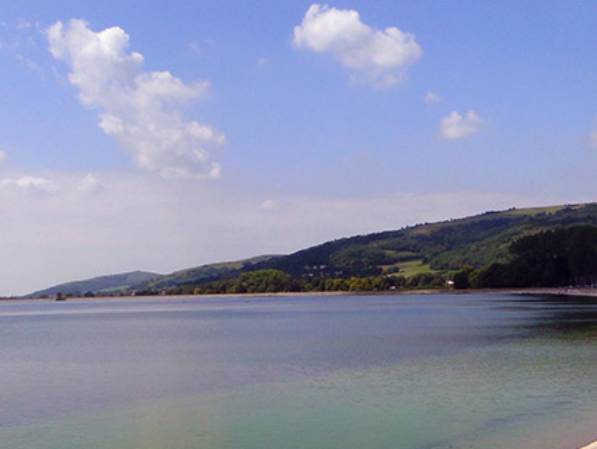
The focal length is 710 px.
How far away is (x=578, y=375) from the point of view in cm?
2446

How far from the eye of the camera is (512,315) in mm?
71530

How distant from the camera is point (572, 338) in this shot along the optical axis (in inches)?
1585

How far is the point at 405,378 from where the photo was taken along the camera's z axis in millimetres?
26249

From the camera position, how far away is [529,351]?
112 feet

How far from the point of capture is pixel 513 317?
66095 mm

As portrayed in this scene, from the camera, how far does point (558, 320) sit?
2283 inches
